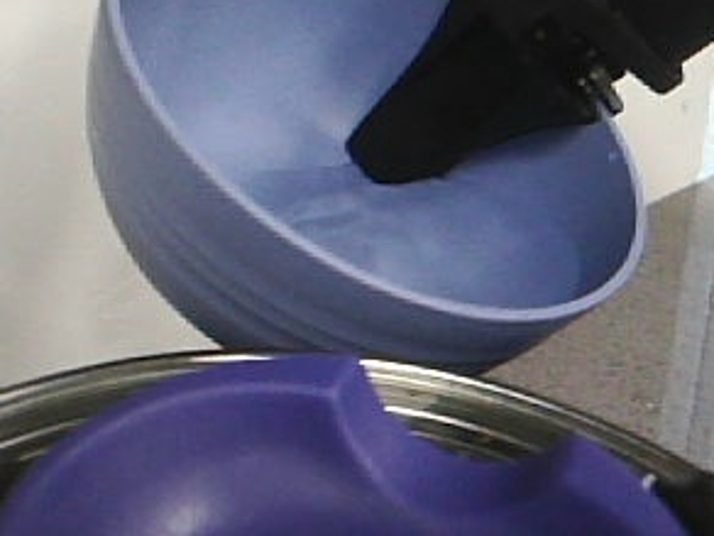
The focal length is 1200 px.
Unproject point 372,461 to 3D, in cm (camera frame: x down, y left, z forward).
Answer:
(1.7, -0.1, 11.0)

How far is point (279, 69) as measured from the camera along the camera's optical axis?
338mm

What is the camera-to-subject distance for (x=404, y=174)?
0.345 meters

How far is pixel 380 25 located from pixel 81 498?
261 millimetres

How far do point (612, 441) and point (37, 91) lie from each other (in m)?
0.322

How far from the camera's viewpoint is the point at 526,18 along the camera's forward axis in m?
0.315

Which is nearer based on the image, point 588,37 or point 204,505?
point 204,505

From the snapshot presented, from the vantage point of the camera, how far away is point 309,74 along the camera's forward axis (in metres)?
0.343

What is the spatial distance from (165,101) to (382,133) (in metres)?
0.066

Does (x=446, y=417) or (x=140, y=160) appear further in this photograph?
(x=140, y=160)

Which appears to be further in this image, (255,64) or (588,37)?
(255,64)

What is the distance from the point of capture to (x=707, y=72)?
812 millimetres

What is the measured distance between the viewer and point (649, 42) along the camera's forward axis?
31.3 centimetres

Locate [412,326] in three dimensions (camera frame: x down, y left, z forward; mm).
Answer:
(12, -11, 247)

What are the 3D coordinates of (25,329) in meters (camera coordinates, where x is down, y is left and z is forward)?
(0.025, 0.139, 0.509)

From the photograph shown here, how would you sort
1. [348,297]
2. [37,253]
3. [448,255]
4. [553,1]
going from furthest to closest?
[37,253]
[448,255]
[553,1]
[348,297]

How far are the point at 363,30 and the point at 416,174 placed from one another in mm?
44

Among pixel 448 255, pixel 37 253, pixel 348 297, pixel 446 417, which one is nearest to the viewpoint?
pixel 446 417

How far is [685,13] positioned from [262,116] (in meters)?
0.117

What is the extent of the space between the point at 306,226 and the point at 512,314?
8.6 centimetres

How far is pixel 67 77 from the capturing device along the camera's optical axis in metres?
0.475

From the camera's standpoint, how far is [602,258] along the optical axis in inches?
11.67

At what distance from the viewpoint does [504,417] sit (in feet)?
0.684
